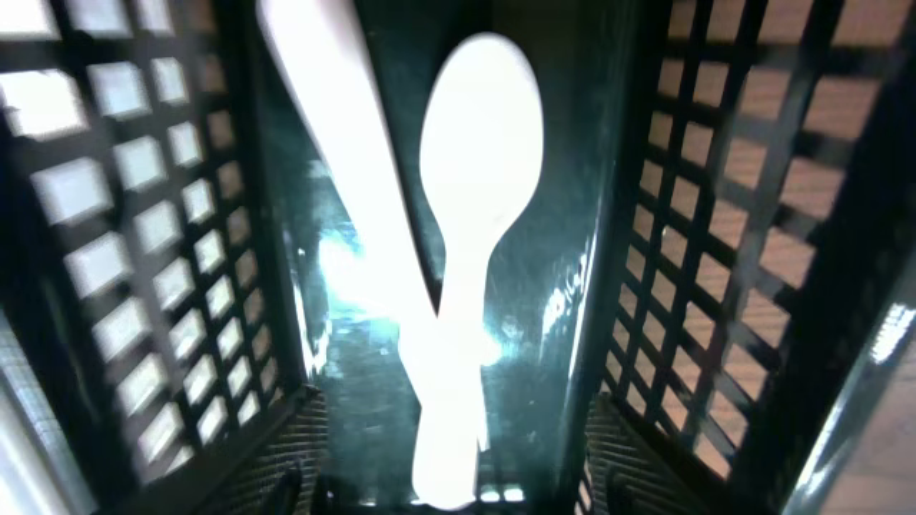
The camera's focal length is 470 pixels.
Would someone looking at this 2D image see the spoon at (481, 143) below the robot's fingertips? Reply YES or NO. NO.
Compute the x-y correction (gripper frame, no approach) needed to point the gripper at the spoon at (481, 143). Aligning the claw with the spoon at (481, 143) in gripper coordinates takes 0.3 in right and 1.9 in up.
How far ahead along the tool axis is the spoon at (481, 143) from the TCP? The remaining forward travel before the fingers are even with the spoon at (481, 143) is 1.8 in.
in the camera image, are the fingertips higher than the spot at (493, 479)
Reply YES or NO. YES.
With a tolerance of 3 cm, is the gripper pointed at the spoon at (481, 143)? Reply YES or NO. NO
